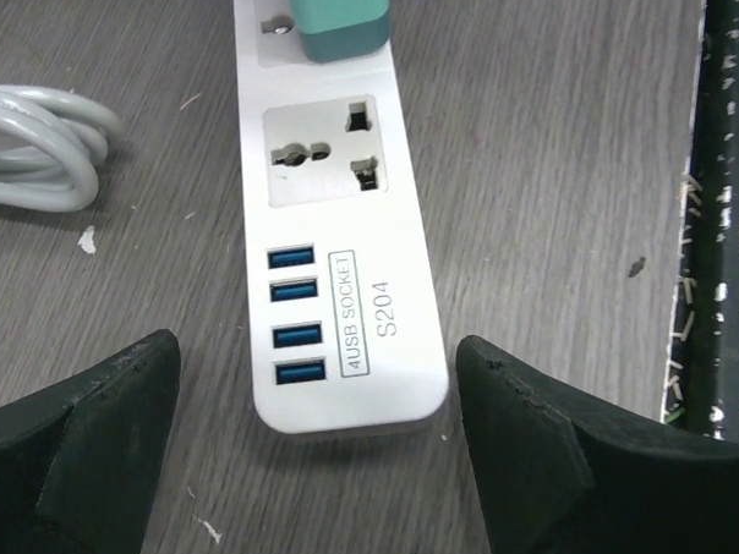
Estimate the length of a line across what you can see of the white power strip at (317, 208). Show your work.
Actual size ≈ 4.8 cm
Opposite edges: (245, 212), (417, 203)
Apparent size = √((417 - 245)² + (212 - 203)²) = 172 px
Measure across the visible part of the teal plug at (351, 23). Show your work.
Actual size ≈ 2.7 cm
Opposite edges: (295, 23), (389, 23)
Apparent size = 389 - 295 = 94 px
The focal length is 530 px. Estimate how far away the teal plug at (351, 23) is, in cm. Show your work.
Distance = focal length · actual size / apparent size = 530 · 2.7 / 94 = 15.2 cm
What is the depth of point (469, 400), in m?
0.136
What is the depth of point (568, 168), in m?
0.175
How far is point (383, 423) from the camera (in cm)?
12.6
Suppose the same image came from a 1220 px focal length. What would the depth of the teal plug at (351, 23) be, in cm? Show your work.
Distance = focal length · actual size / apparent size = 1220 · 2.7 / 94 = 35.0 cm
